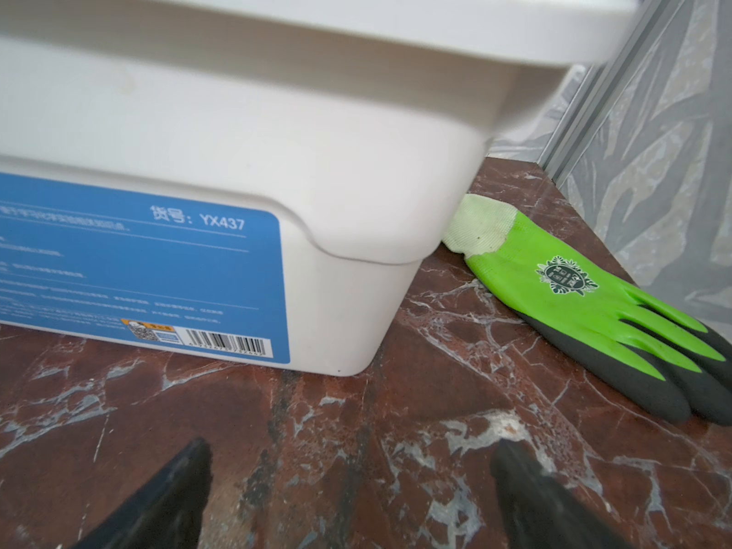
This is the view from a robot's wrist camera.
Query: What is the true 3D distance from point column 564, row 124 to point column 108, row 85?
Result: around 509 mm
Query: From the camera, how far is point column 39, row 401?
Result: around 149 mm
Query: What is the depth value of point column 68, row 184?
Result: around 87 mm
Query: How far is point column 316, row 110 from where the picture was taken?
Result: around 68 mm
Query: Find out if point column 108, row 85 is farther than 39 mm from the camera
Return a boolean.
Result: true
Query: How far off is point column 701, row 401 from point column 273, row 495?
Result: around 258 mm
